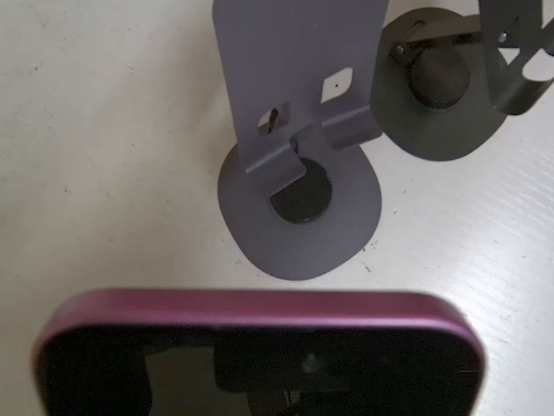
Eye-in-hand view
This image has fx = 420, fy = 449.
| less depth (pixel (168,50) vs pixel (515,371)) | pixel (515,371) |
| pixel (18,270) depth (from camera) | 203 mm |
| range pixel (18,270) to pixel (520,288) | 257 mm |
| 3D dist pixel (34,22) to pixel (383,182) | 213 mm |
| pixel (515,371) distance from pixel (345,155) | 133 mm |
